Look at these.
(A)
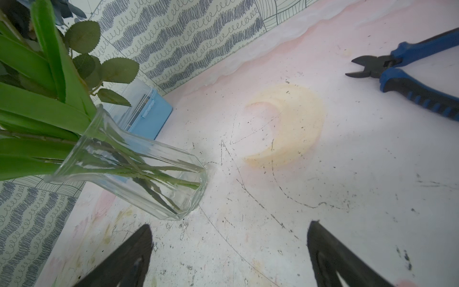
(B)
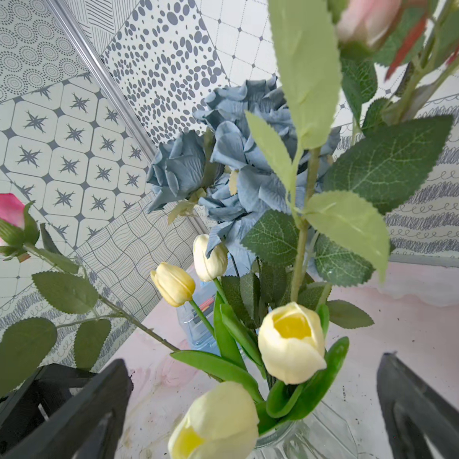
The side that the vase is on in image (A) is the left.
